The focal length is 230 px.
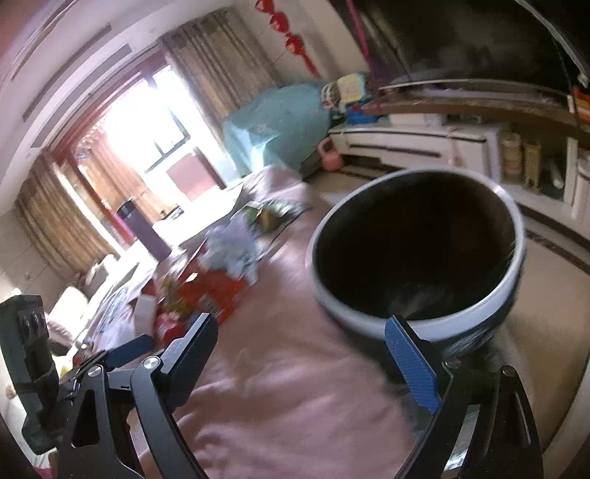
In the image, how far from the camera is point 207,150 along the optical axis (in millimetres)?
2205

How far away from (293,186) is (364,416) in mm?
470

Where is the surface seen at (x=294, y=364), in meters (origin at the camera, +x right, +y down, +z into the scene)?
(-0.005, 0.086, 0.162)

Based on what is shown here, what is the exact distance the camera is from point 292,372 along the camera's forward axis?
6.11 inches

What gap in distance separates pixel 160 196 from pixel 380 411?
4070mm

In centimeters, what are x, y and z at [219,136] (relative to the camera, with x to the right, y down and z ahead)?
(-83.1, -121.2, 203.6)

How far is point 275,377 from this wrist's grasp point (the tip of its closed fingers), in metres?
0.071

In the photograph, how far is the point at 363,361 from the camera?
145 millimetres

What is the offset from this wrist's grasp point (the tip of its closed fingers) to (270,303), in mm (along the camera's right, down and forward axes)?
(-31, 14, 97)

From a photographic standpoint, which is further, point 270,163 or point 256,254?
point 270,163

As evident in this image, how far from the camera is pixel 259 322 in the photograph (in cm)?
21.5

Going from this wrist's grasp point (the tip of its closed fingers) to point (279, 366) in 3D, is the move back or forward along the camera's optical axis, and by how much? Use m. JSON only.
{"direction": "forward", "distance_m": 0.038}

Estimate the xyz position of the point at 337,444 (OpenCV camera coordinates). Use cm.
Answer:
(2.3, 11.7, 10.0)

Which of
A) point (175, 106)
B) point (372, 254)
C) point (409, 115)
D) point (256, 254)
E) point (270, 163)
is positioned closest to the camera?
point (372, 254)

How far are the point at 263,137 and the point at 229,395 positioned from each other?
67.25 inches

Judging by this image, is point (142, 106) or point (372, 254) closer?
point (372, 254)

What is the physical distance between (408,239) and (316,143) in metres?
1.501

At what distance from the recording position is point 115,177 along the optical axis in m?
2.660

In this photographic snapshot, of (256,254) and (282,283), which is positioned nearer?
(282,283)

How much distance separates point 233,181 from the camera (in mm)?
2492

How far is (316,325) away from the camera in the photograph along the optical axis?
17.6cm

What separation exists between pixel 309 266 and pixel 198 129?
2549 mm

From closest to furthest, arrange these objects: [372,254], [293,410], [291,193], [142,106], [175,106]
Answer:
[293,410] → [372,254] → [291,193] → [175,106] → [142,106]

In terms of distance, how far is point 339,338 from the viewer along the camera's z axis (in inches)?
6.32

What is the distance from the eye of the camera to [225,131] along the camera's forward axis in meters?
1.957

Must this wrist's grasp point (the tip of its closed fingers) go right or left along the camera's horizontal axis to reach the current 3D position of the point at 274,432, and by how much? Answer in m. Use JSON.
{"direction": "left", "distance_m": 0.019}

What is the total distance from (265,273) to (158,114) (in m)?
3.925
